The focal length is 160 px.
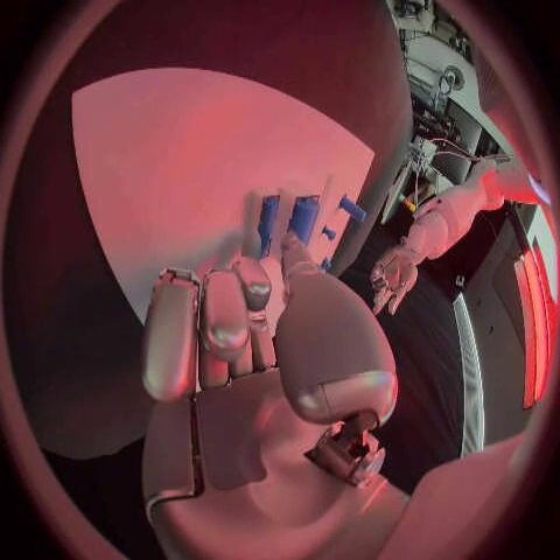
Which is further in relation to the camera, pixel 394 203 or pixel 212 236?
pixel 394 203

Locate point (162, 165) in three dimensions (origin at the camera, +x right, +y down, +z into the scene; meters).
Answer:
(-0.064, -0.051, 0.065)

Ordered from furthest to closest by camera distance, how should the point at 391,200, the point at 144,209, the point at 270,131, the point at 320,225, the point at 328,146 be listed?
1. the point at 391,200
2. the point at 320,225
3. the point at 328,146
4. the point at 270,131
5. the point at 144,209

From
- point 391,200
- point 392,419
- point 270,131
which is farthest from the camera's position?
point 391,200

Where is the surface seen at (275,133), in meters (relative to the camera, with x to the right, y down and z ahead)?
(-0.001, -0.092, 0.104)

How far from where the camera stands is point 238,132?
0.09 meters

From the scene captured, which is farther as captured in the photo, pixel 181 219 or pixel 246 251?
pixel 246 251

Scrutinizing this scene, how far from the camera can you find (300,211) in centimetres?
14.0

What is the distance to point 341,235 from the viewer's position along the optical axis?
1.157ft

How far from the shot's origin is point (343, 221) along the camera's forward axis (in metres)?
0.31

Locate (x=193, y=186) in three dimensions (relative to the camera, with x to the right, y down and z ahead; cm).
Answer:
(-5.4, -4.8, 8.6)

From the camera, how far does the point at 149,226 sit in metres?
0.08

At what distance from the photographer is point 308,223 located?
0.15 meters

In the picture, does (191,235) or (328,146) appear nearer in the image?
(191,235)

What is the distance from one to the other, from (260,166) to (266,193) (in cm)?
2.2

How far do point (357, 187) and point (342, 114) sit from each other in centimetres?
15.9

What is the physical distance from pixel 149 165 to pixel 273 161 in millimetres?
93

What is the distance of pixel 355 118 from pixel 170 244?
245 mm

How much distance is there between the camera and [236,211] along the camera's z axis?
121mm

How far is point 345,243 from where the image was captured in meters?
0.44

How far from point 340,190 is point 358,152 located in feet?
0.21

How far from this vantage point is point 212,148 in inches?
3.20

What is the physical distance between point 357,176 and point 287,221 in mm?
194
